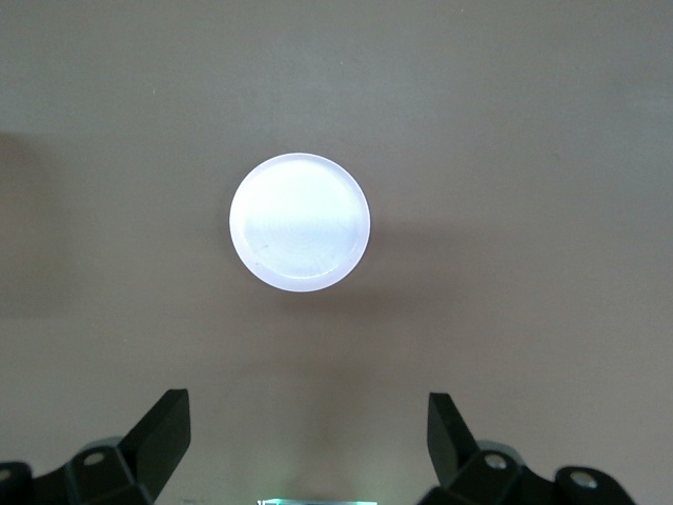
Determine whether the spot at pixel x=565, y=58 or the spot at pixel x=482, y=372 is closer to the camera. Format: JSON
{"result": "spot at pixel x=565, y=58"}
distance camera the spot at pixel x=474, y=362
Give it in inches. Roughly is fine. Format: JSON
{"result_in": 24}
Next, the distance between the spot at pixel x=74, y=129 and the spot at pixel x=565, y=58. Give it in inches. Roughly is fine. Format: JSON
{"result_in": 25}
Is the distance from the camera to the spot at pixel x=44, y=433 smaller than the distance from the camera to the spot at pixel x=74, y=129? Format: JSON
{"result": false}
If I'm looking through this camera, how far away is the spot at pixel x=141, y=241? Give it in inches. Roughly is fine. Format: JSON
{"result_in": 22}
